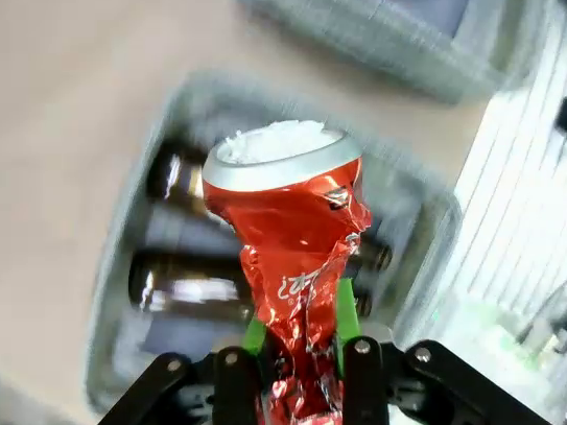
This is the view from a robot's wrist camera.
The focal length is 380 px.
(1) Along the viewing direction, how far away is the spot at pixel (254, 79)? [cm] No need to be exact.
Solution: 30 cm
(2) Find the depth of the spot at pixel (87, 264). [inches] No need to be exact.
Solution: 13 in
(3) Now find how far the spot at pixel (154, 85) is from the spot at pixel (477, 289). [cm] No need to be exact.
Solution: 47 cm
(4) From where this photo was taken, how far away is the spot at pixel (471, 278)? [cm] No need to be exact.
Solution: 47 cm
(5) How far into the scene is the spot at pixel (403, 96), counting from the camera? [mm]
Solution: 298 mm
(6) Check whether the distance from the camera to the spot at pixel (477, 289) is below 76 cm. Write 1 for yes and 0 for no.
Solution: 1
